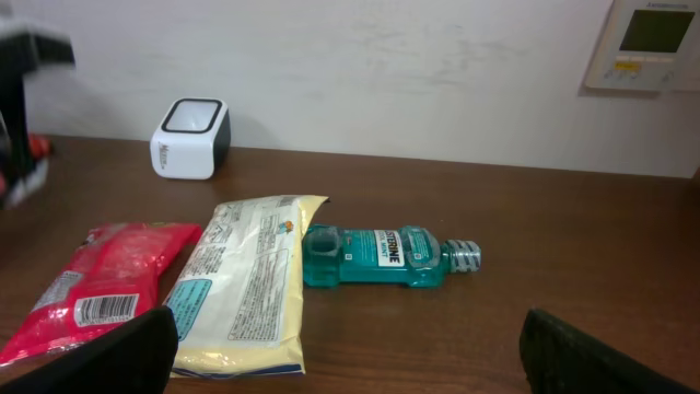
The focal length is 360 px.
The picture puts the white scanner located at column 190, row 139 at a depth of 49.6 centimetres.
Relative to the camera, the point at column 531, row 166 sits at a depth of 61.9 centimetres.
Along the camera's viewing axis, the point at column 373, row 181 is 54.5 centimetres out.
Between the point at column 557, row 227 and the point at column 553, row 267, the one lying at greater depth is the point at column 557, row 227.
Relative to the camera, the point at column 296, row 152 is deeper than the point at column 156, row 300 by 32.5 centimetres.
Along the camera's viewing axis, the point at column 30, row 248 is 37.1 centimetres out.
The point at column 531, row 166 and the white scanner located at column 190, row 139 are 55.6 centimetres apart.
